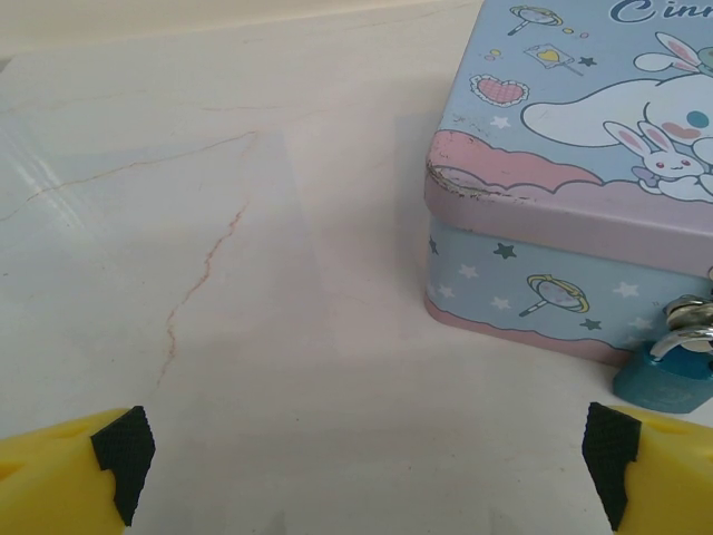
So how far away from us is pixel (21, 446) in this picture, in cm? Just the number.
7.4
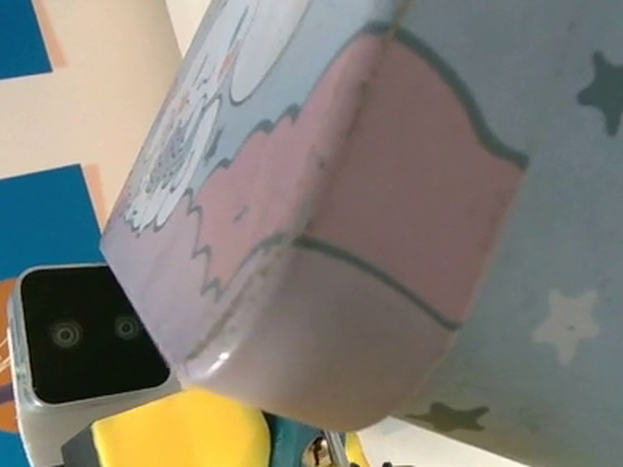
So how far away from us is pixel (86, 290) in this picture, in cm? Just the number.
20.0
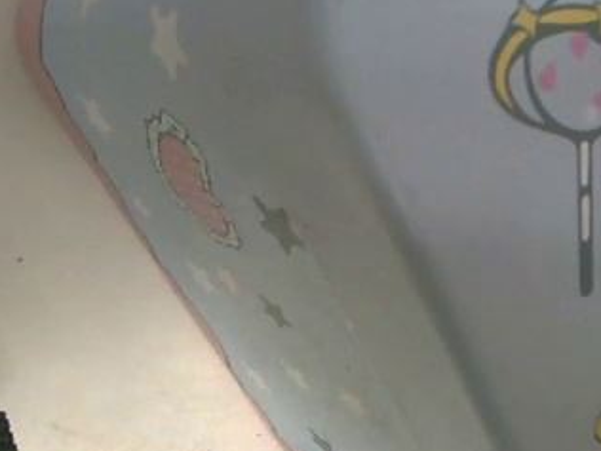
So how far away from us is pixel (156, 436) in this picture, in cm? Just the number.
12.7
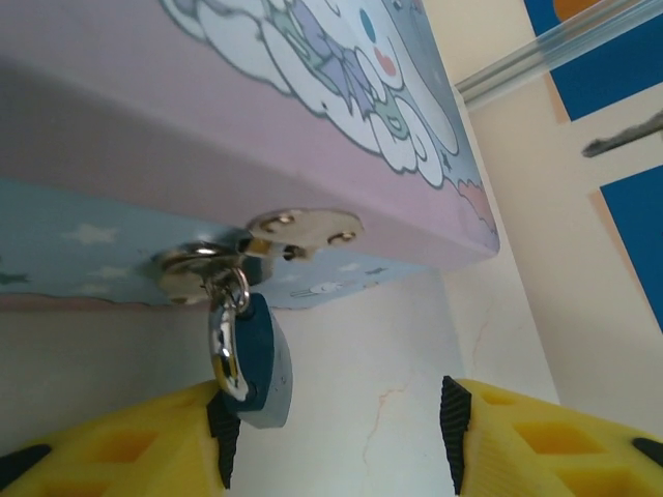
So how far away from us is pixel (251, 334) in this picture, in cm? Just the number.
8.3
